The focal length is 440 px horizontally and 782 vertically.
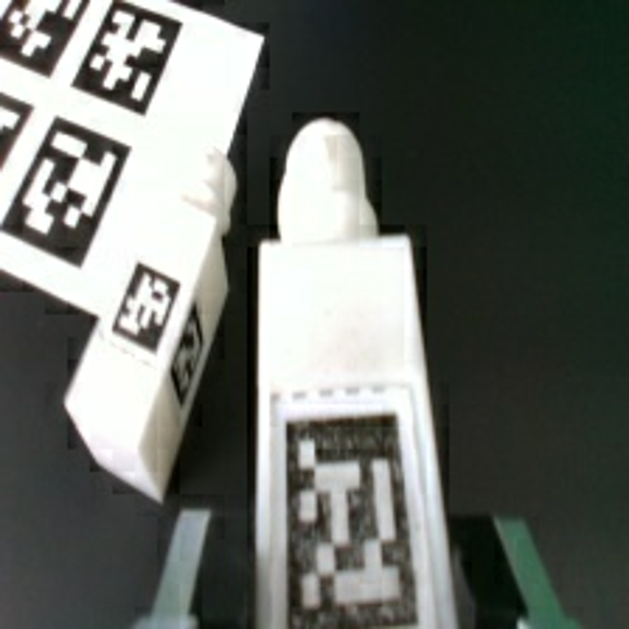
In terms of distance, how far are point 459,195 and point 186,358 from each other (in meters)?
0.141

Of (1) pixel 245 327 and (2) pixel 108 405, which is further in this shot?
(1) pixel 245 327

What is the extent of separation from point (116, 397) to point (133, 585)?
0.135ft

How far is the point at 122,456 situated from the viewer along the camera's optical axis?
160 mm

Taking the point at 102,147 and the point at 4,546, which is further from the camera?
the point at 102,147

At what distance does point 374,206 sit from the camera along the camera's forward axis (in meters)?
0.224

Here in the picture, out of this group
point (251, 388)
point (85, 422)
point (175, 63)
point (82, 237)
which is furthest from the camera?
point (175, 63)

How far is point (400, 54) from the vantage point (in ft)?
0.854

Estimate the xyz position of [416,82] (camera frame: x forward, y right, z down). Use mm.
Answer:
(253, 56, -73)

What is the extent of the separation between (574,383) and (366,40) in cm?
15.3

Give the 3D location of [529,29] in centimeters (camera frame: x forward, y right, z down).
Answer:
(26.9, 12.7, -9.5)

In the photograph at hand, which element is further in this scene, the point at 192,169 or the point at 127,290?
the point at 192,169

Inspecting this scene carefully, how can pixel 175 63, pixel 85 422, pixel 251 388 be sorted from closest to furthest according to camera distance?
pixel 85 422, pixel 251 388, pixel 175 63

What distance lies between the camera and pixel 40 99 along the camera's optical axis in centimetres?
24.0

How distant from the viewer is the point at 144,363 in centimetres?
16.1

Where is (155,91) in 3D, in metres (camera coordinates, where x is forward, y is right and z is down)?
(0.244, -0.089, -0.067)

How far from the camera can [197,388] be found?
0.190 m

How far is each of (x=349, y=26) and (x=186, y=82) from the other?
0.097m

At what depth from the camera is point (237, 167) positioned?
0.230m

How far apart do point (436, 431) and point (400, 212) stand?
0.223 feet

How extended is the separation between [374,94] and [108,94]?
14.6 cm

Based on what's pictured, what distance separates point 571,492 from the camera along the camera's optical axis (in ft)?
0.588

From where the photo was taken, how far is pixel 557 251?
217mm
